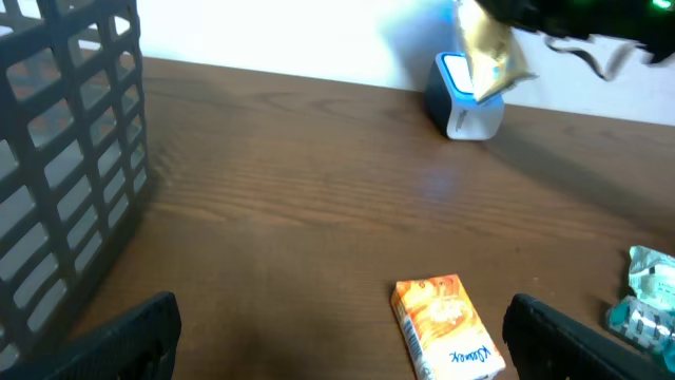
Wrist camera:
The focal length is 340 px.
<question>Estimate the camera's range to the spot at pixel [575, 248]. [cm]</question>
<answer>36.7</answer>
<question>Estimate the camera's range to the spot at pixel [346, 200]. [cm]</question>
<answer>36.4</answer>
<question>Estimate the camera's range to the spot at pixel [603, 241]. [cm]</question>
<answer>38.5</answer>
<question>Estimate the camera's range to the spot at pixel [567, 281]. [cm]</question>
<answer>32.9</answer>
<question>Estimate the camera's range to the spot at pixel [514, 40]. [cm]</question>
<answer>32.5</answer>
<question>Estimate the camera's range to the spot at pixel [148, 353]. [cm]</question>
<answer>8.0</answer>
